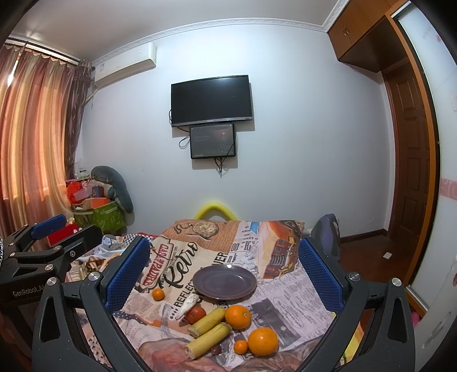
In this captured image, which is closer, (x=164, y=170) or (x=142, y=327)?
(x=142, y=327)

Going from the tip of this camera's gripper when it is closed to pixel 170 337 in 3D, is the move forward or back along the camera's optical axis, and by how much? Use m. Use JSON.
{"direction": "forward", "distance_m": 0.144}

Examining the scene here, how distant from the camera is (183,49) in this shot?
139.8 centimetres

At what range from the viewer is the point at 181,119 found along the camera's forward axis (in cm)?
146.3

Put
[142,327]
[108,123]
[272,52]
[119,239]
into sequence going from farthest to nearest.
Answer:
[108,123]
[272,52]
[119,239]
[142,327]

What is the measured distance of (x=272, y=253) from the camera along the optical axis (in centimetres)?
63.0

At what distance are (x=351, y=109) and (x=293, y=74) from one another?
70.8cm

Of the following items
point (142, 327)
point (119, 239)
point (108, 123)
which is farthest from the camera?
point (108, 123)

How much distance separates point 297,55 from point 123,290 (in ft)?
6.722

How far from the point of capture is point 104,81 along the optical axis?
57.65 inches

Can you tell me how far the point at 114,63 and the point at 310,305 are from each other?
2497 mm

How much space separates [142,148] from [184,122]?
522 mm

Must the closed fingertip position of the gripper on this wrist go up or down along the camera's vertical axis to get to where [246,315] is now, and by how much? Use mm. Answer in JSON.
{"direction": "down", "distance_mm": 249}

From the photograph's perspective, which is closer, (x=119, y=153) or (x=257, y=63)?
(x=257, y=63)

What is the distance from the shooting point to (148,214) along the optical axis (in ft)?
5.641

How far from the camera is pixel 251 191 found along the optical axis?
1587 millimetres

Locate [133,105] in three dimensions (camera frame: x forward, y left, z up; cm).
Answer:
(155.5, 95.6, 88.7)

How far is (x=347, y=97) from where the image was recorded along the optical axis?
4.340 feet

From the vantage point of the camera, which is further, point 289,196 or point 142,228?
point 142,228

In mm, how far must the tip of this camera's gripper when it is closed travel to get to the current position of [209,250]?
626

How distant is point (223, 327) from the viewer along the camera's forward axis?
0.961 ft

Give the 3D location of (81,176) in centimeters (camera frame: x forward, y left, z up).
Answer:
(158.2, 166.8, 16.1)

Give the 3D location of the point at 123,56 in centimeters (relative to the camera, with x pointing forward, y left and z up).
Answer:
(131.9, 113.0, 149.5)

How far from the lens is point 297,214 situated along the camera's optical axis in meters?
1.579

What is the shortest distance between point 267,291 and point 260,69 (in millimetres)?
1732

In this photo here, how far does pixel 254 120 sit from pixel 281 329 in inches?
59.60

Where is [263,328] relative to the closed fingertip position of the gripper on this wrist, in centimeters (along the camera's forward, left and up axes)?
(14.2, -8.2, -24.5)
